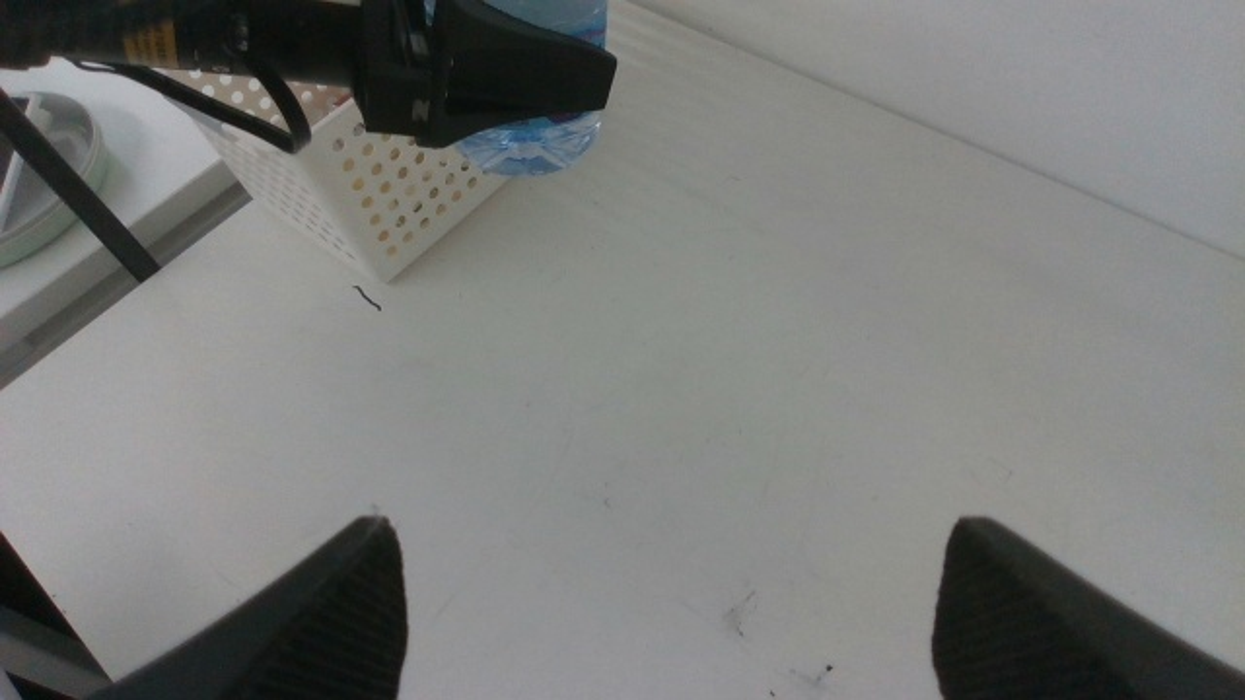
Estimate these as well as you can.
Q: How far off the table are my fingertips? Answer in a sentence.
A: The tips are 329mm up.
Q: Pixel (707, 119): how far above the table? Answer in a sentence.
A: It's 0mm up.
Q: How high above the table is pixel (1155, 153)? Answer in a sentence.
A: It's 45mm up.
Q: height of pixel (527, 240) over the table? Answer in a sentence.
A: Its height is 0mm.
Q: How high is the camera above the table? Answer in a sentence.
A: It's 445mm up.
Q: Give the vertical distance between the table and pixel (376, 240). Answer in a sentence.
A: It's 41mm up.
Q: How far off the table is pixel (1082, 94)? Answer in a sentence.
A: It's 66mm up.
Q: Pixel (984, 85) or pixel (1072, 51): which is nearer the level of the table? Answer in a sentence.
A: It's pixel (984, 85).
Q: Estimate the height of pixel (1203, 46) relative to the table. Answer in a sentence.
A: Its height is 122mm.
